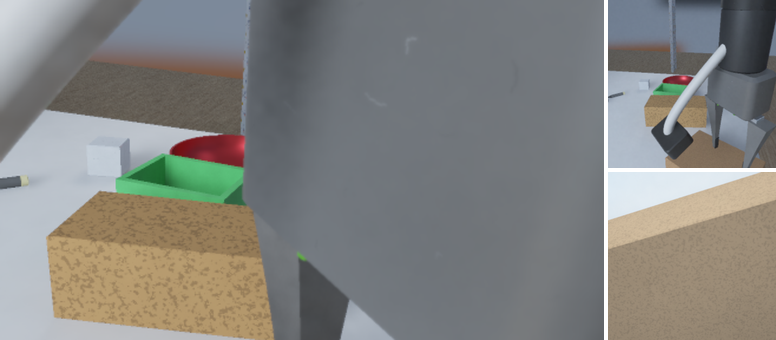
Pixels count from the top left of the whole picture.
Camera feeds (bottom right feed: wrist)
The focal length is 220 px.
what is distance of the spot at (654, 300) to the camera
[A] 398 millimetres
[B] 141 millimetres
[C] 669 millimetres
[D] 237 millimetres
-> B
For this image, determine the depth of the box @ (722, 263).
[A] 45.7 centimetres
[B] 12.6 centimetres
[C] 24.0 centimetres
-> B
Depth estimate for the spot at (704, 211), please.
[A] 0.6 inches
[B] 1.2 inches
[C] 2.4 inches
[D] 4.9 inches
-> D
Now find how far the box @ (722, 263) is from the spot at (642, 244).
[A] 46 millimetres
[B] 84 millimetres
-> A
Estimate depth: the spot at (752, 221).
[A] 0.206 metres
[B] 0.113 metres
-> B
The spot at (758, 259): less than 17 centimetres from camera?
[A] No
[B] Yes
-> B
